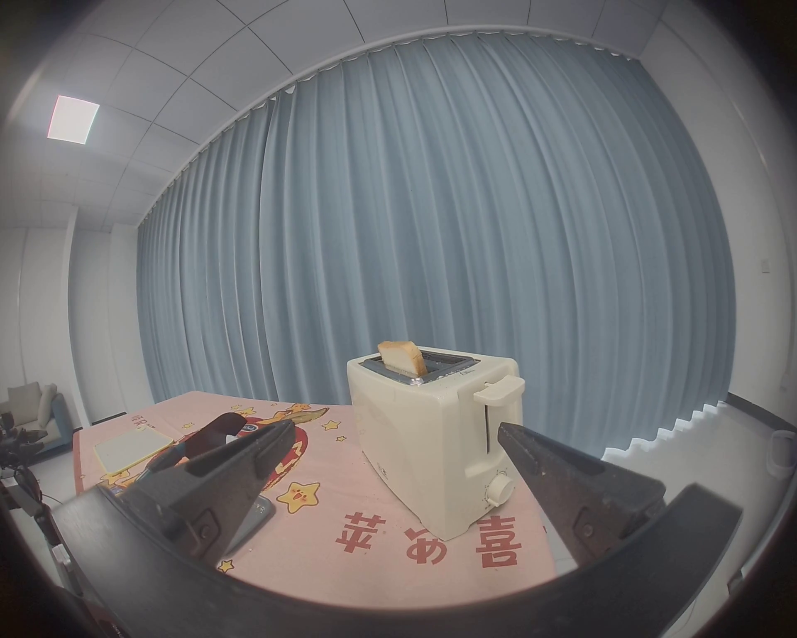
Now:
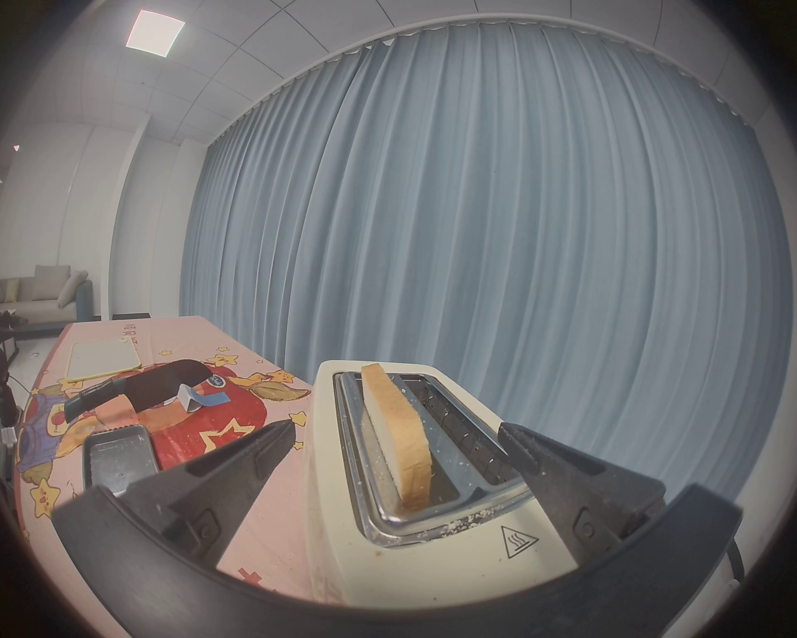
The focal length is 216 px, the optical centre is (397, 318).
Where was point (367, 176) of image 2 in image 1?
[305, 223]
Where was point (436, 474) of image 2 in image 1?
[428, 370]
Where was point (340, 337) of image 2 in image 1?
[325, 370]
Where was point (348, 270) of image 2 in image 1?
[313, 308]
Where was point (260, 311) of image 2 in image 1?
[241, 372]
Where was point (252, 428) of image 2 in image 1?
[300, 442]
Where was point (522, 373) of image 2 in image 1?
[485, 342]
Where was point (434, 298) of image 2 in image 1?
[394, 308]
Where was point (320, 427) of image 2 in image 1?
[370, 377]
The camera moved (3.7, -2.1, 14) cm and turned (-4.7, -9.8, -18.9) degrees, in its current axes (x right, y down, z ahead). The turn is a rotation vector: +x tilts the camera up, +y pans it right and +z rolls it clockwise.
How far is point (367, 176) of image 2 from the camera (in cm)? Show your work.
Match in image 1: (305, 223)
Lens distortion: too large to triangulate
Depth by eye: about 94.3 cm
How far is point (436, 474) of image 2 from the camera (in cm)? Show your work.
Match in image 1: (428, 370)
Lens distortion: too large to triangulate
Depth by eye: about 8.8 cm
